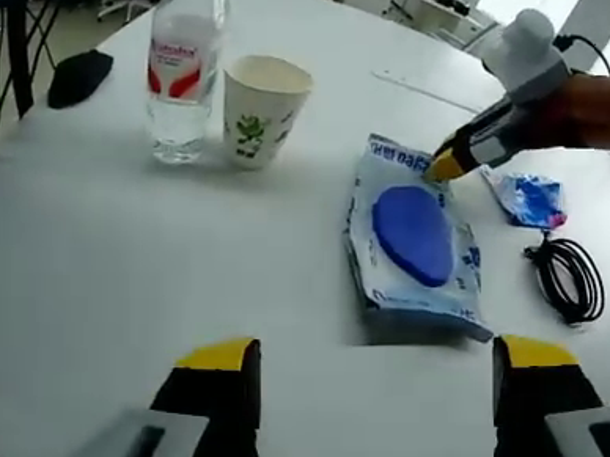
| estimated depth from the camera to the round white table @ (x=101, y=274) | 0.19 meters |
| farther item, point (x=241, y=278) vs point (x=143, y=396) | point (x=241, y=278) |
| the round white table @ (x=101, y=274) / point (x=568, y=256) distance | 0.47 meters |
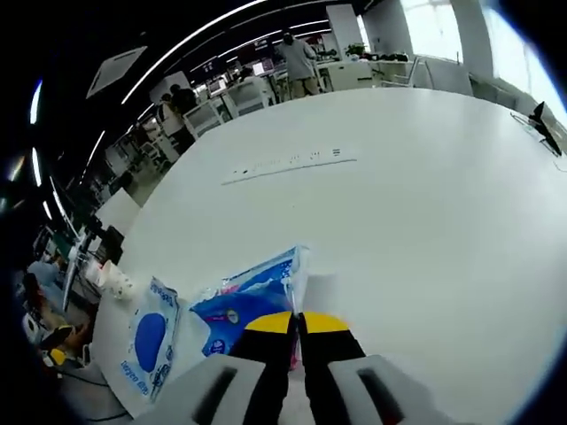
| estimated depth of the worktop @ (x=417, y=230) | 0.19 meters |
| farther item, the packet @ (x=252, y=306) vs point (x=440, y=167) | point (x=440, y=167) |
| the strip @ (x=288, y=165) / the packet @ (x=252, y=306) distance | 0.29 meters |
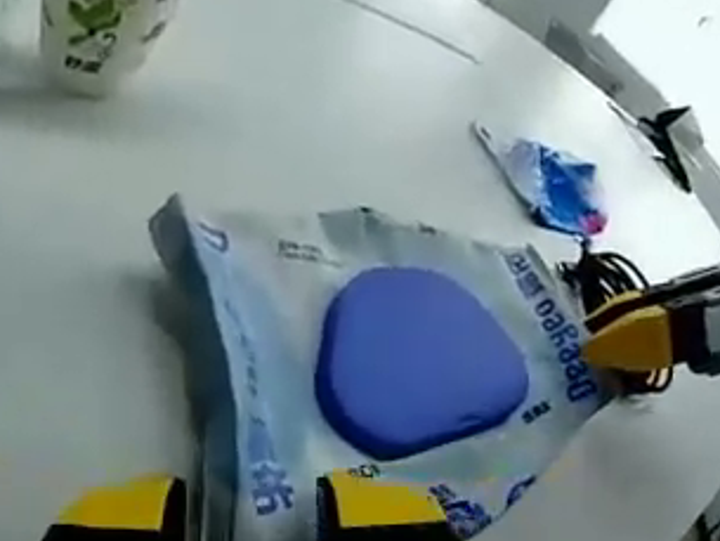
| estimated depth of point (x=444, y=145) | 0.35 meters |
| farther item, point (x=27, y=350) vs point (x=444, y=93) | point (x=444, y=93) |
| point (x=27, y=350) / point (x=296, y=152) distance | 0.17 meters |
